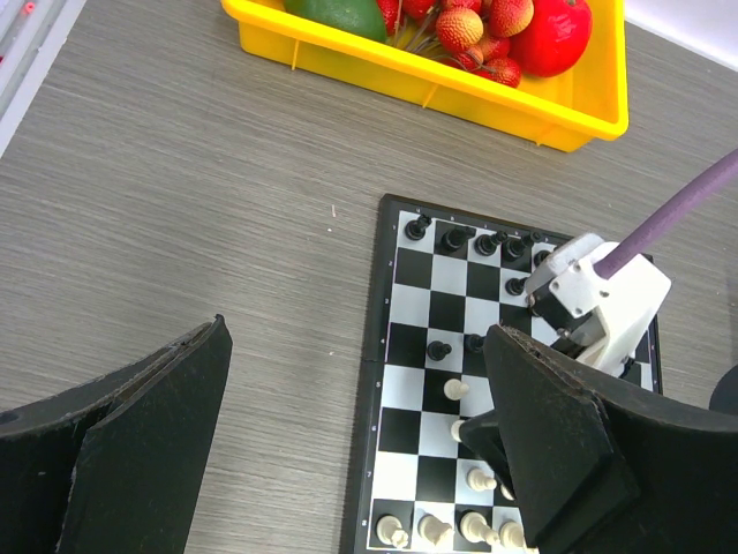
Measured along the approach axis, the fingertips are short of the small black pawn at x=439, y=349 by 9.9 cm.
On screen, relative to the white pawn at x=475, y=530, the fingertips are higher.
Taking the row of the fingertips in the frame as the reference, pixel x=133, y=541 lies below it.
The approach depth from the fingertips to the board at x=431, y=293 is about 14.4 cm.
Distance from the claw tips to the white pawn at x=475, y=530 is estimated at 24.5 cm.
